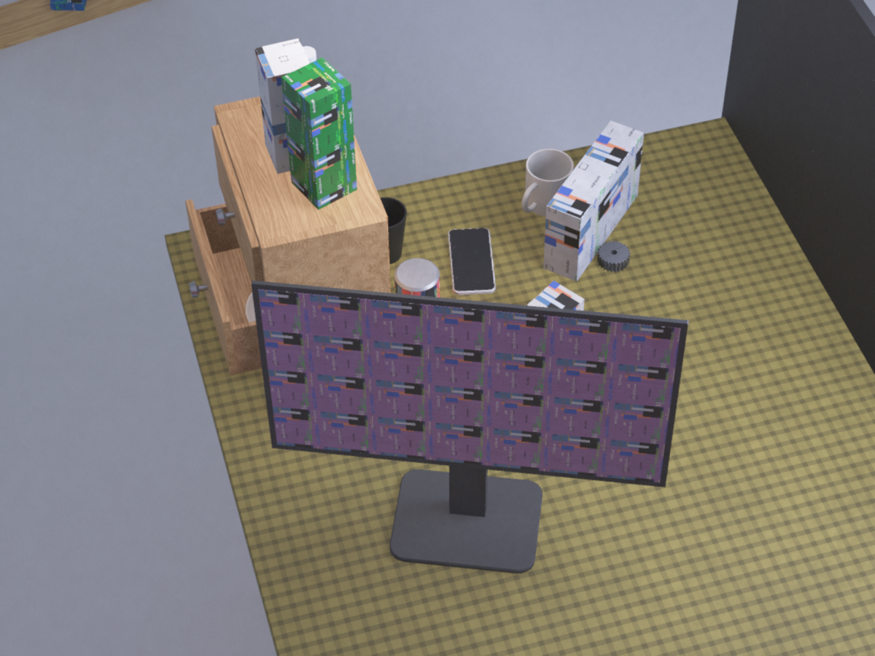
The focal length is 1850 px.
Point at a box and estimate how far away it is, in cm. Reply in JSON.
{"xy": [592, 200], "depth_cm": 306.3}
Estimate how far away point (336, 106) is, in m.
2.70
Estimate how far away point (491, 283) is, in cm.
313.9
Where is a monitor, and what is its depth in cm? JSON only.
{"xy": [469, 404], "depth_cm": 260.1}
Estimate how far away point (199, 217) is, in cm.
308.6
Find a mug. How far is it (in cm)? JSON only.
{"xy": [545, 178], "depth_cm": 329.3}
